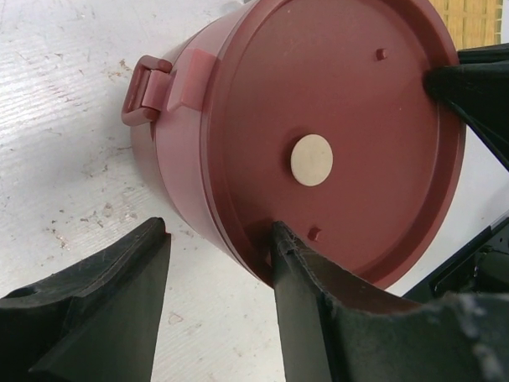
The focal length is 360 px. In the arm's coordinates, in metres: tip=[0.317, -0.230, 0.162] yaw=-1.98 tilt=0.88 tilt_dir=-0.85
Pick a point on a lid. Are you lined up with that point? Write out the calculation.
Lid: pixel (334, 46)
Going straight down, the gripper lands at: (216, 226)
Offset right in the picture ≈ 0.048 m
Offset up in the picture ≈ 0.074 m
Picture right, in the arm's axes = (cos(yaw), sin(yaw)) = (cos(-1.98), sin(-1.98)) = (-0.398, -0.917)
Picture up, in the arm's axes = (-sin(yaw), cos(yaw)) = (0.917, -0.398)
Move = offset right · picture right + offset up · picture up = 0.048 · (-0.398, -0.917) + 0.074 · (0.917, -0.398) = (0.049, -0.073) m
Goal = tip + move = (0.317, -0.230) + (0.049, -0.073) = (0.366, -0.303) m
Distance to move = √(0.049² + (-0.073)²) = 0.088 m
Lined up (within 0.02 m)? 0.088 ≥ 0.02, so no
